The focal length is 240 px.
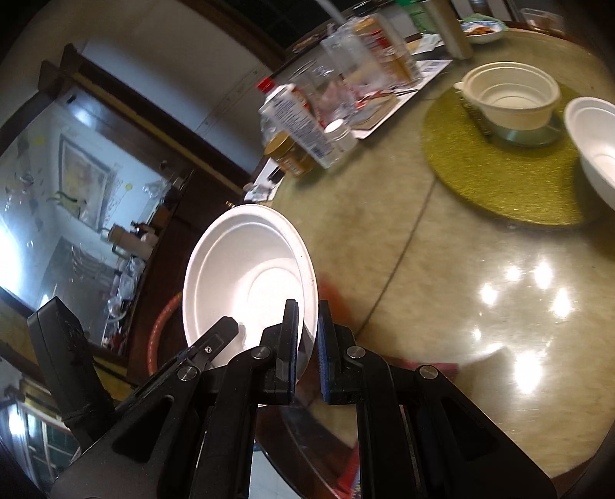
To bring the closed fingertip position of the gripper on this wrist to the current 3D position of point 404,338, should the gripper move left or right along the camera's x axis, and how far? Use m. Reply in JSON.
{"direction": "right", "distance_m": 0.097}

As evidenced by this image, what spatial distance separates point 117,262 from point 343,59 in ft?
4.16

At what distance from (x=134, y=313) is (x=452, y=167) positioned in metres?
1.16

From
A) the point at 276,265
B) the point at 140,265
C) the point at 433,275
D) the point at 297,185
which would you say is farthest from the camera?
the point at 140,265

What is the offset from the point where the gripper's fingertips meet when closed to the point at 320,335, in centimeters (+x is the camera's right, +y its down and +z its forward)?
(0.6, -0.1, -3.5)

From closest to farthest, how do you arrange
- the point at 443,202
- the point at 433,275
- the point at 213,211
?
the point at 433,275 → the point at 443,202 → the point at 213,211

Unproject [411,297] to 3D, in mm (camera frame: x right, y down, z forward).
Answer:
(110, 48, 223)

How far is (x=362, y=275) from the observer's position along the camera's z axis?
27.9 centimetres

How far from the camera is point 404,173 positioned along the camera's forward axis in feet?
0.99

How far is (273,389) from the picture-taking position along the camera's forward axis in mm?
68

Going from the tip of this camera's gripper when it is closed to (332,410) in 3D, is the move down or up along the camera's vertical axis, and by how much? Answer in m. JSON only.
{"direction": "down", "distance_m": 0.138}

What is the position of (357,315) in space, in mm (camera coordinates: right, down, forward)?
(59, 73, 257)

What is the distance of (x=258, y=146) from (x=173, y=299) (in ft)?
4.30

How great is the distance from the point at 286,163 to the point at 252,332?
1.044 ft

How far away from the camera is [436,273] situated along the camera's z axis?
0.22 m

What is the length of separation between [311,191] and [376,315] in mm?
274

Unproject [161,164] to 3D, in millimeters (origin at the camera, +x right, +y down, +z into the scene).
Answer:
(-937, -562, 1271)

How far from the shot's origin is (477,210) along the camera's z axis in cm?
20.8

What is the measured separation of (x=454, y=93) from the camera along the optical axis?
26.5cm

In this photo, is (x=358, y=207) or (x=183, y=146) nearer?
(x=358, y=207)

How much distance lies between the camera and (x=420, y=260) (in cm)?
23.5

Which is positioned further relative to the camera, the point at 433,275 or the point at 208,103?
the point at 208,103

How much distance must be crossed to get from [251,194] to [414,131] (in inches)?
16.31

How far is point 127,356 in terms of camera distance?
0.71 metres

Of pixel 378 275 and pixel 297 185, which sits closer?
pixel 378 275

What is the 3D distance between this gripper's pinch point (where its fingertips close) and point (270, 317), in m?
0.05

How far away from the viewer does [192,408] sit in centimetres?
5.4
